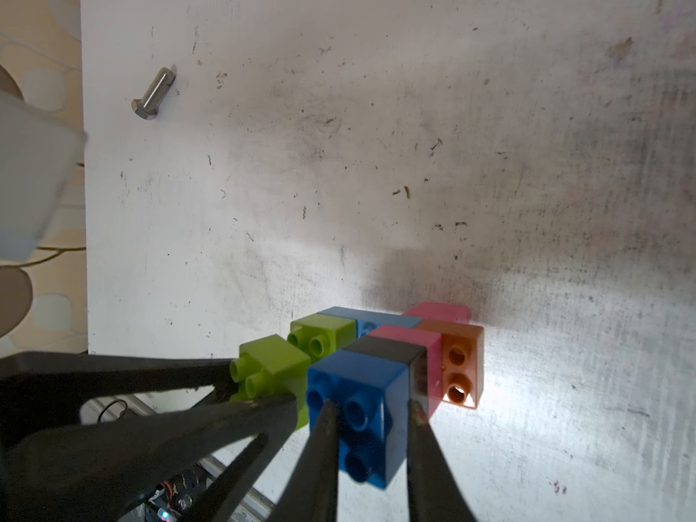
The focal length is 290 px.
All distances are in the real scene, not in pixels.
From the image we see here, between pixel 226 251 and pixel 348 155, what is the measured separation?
0.168 m

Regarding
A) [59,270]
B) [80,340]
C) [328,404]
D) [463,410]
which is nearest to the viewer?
[328,404]

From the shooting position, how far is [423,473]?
2.70 inches

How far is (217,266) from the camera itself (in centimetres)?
32.6

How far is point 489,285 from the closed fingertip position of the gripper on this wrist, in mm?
118

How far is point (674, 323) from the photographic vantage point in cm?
12.9

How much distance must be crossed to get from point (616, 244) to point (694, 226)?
0.030 m

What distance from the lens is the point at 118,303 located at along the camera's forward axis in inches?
18.34

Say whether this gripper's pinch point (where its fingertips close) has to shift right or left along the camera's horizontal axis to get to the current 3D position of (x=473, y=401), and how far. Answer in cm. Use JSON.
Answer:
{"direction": "right", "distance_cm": 5.1}

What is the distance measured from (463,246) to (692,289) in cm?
10.8

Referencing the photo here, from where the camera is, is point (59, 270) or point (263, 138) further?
point (59, 270)

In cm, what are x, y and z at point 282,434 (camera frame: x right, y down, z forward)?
(-2.9, 7.3, 13.7)

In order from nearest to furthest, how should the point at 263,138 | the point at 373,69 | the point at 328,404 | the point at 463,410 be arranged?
the point at 328,404 < the point at 463,410 < the point at 373,69 < the point at 263,138

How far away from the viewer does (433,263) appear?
19.5cm

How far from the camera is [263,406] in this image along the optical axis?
0.416 feet

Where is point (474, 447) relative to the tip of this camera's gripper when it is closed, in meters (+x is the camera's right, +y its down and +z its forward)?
(0.074, 0.065, 0.090)

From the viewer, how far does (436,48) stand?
18.6 centimetres

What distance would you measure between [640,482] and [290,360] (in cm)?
18.9

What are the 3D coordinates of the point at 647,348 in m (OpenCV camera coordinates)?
(0.152, 0.042, 0.135)

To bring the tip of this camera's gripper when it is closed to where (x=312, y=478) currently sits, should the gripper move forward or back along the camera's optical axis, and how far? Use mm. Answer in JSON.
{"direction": "back", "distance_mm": 25}

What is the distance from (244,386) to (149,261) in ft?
1.104

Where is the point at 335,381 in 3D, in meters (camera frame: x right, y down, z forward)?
(-0.003, 0.037, 0.098)

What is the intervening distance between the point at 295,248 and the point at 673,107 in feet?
0.826

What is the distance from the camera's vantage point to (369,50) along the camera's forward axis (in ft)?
0.703

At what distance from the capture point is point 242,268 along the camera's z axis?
304mm

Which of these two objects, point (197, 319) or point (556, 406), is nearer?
point (556, 406)

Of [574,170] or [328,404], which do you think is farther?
[574,170]
